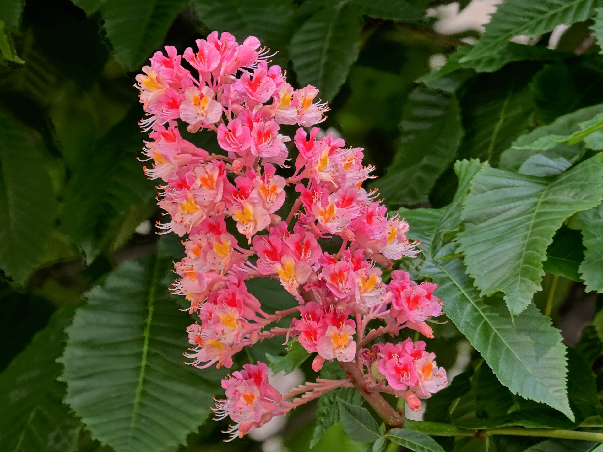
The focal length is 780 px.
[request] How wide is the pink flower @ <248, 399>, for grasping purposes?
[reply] around 1.0 inches
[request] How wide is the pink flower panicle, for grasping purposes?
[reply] around 3.4 inches
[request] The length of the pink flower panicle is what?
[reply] around 6.6 inches
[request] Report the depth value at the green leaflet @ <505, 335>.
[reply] around 12.9 inches
